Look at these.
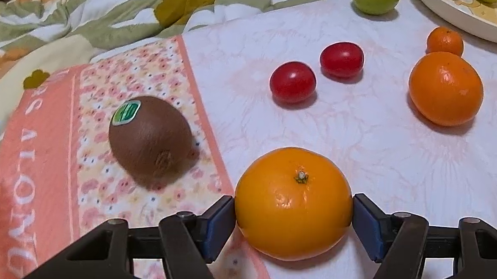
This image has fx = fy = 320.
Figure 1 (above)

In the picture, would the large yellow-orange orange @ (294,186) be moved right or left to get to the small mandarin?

Right.

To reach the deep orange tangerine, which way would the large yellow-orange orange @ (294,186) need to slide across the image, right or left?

Right.

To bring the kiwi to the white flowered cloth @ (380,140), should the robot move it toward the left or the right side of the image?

Right.

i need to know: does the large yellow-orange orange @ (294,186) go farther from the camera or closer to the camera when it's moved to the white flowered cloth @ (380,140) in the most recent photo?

Farther.

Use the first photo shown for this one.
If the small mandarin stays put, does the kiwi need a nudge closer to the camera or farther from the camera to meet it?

Farther.

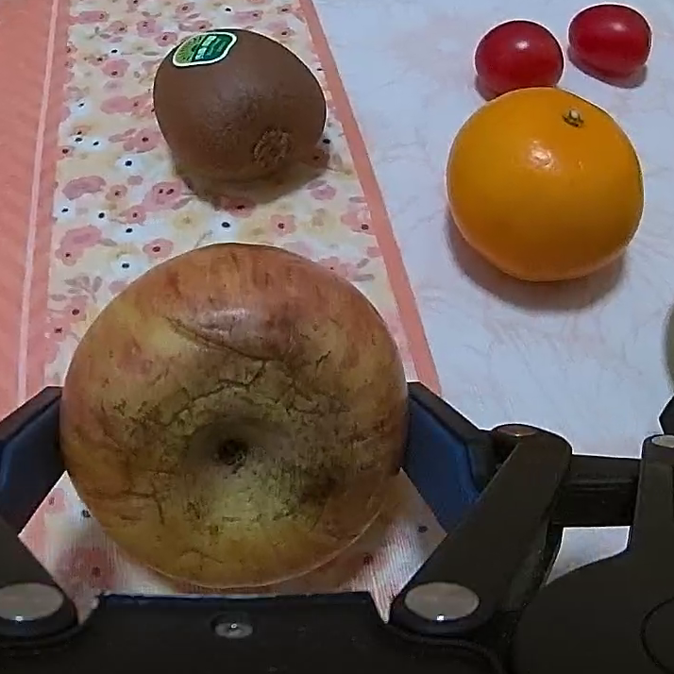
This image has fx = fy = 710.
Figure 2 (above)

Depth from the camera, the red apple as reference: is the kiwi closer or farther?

Farther.

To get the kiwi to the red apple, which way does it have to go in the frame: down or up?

Down.

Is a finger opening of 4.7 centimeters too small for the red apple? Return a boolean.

True

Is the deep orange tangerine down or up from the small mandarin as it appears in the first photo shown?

Down.

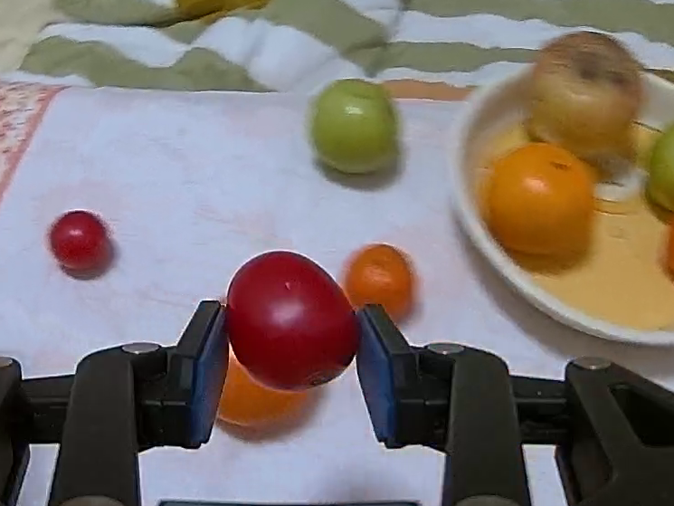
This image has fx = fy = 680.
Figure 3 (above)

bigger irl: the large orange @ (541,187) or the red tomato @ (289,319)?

The large orange.

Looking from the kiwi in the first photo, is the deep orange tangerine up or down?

Up.

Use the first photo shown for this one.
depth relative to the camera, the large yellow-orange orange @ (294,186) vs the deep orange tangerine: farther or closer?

Closer.

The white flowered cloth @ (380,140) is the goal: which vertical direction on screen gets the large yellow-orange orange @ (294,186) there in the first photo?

Up.

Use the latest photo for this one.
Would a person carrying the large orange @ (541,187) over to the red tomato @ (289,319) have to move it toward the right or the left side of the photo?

Left.

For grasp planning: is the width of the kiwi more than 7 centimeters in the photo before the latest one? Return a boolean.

False

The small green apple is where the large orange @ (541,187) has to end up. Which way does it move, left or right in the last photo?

Left.

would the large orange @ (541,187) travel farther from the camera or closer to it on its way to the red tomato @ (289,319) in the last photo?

Closer.

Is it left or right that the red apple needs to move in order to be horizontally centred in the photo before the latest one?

Right.

